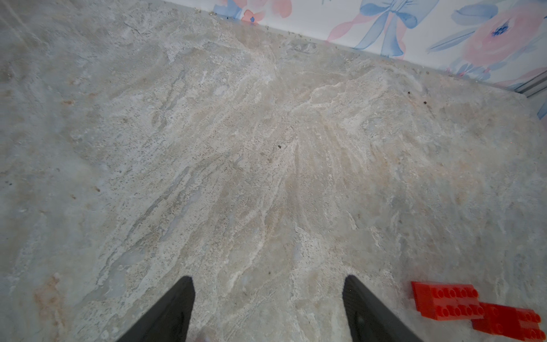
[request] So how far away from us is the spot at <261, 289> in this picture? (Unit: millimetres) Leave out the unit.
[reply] 204
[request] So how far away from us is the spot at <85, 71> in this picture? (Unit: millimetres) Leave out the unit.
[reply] 243
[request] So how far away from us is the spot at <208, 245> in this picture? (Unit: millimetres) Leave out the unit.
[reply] 207
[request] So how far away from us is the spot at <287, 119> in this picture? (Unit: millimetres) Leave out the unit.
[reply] 291
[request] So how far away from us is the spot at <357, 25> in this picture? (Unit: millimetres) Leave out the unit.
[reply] 384
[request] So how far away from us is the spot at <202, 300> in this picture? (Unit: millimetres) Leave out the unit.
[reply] 189
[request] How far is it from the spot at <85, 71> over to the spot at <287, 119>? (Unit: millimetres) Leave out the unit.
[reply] 269
